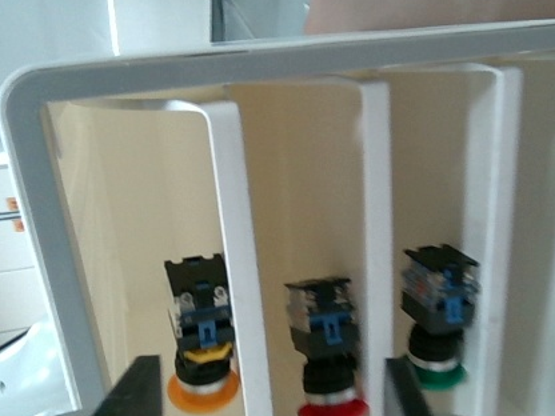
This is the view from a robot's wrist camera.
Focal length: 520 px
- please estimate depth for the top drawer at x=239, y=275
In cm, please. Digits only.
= 20.7
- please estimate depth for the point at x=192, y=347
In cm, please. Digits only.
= 24.9
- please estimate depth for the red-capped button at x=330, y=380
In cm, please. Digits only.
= 27.8
